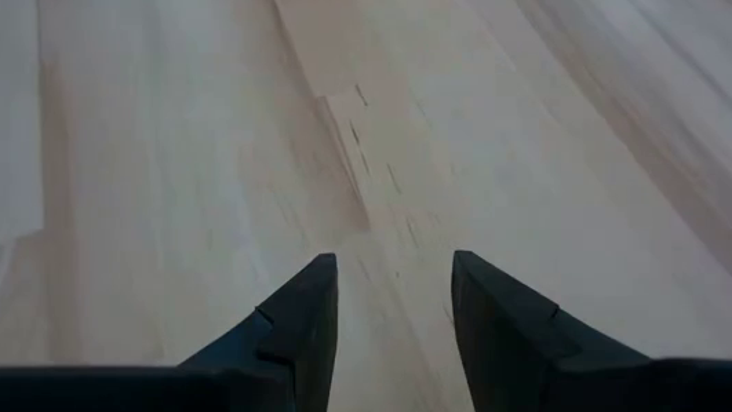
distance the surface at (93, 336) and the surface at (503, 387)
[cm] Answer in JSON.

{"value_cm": 16.6}

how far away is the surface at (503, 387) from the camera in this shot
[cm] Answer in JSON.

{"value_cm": 7.7}

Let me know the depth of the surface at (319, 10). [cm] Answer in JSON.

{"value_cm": 23.7}

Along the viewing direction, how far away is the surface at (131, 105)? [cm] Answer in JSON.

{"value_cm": 22.2}

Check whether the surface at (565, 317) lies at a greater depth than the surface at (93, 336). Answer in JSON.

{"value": false}

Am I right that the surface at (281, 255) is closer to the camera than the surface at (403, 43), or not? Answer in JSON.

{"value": true}

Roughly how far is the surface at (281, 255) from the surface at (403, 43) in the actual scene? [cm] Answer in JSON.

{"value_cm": 12.1}

